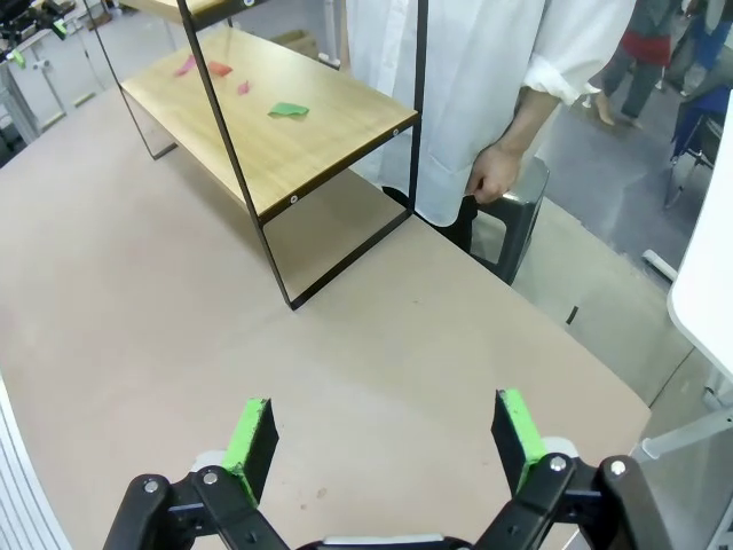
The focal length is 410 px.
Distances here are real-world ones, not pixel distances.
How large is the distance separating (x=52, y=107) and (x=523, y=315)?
3415 millimetres

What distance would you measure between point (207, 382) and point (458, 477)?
28.3 cm

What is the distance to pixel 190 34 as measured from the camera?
18.7 cm

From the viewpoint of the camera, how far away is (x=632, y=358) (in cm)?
126.1

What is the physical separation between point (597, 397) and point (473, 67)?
0.451 meters

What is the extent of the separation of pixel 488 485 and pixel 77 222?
0.696 metres

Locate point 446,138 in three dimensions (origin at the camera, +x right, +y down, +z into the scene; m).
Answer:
(0.121, -0.226, 0.608)

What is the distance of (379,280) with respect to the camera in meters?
0.489

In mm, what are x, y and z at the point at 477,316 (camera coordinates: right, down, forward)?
(124, 38, 460)

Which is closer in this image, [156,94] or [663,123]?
[156,94]

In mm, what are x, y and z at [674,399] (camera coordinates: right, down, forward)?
(1106, 418, 1164)

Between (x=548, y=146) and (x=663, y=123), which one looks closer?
(x=548, y=146)

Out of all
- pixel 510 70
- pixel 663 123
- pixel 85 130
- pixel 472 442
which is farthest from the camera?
pixel 663 123

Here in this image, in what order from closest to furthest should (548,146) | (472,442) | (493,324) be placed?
(472,442) < (493,324) < (548,146)

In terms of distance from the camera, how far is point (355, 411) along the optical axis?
40.7 centimetres

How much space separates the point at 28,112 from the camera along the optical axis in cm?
187.3

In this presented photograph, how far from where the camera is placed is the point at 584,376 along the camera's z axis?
0.417m

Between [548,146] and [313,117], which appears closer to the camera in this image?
[313,117]

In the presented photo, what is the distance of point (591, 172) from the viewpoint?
1742 millimetres

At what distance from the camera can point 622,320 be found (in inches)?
52.79

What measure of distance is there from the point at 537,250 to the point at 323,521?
1.406m

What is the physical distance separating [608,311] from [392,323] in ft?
4.124

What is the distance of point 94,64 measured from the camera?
100.63 inches
